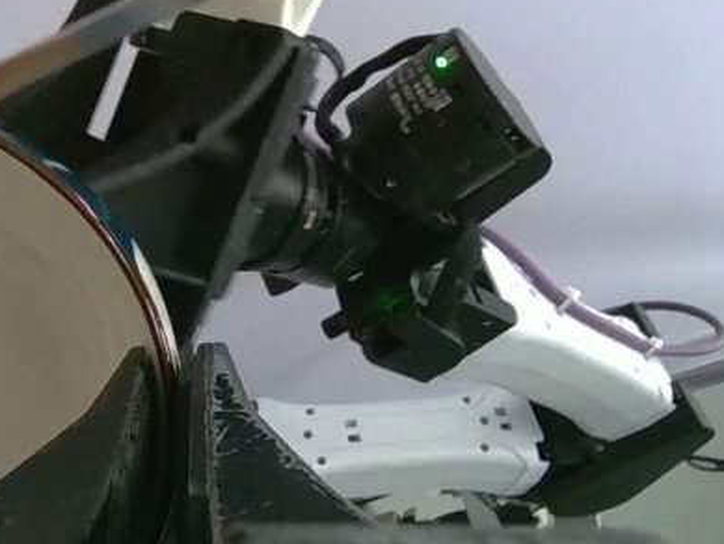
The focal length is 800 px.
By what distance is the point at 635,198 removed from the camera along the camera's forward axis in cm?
77.4

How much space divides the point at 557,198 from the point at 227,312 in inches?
13.03

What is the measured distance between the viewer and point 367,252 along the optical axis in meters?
0.332

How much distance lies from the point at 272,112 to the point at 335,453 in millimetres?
318

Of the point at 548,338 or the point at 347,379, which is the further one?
the point at 347,379

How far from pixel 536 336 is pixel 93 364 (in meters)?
0.323

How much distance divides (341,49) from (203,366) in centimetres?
59.4

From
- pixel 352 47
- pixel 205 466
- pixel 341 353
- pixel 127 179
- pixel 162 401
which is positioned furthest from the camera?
pixel 341 353

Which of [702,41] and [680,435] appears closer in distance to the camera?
[680,435]

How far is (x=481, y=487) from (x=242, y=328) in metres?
0.346

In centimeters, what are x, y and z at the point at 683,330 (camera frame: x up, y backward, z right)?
(-5.4, -82.7, 30.1)

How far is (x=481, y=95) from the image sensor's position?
0.287 metres

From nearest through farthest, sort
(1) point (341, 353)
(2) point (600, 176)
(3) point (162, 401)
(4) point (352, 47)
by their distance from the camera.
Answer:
(3) point (162, 401)
(4) point (352, 47)
(2) point (600, 176)
(1) point (341, 353)

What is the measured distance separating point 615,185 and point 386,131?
51.4 cm

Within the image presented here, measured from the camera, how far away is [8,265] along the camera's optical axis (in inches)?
5.42

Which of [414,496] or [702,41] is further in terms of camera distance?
[702,41]

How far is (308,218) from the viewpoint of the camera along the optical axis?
0.958 feet

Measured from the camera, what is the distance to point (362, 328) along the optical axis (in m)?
0.353

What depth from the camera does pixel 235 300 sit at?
31.39 inches

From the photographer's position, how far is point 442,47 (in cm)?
29.1

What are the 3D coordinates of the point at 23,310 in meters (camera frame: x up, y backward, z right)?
(-0.007, -0.140, -0.063)

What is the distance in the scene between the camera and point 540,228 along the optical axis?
0.775 meters

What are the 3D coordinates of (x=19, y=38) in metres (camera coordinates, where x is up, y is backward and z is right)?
(0.203, -0.647, -0.297)
